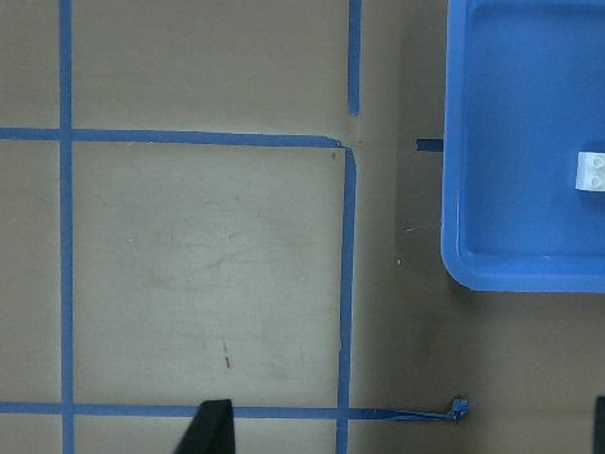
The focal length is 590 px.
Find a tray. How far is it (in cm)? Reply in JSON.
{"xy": [564, 50], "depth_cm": 50.4}
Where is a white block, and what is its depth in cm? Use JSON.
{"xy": [599, 170], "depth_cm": 49.4}
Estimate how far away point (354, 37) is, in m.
0.499
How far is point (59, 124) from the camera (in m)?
0.498
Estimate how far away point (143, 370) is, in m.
0.517
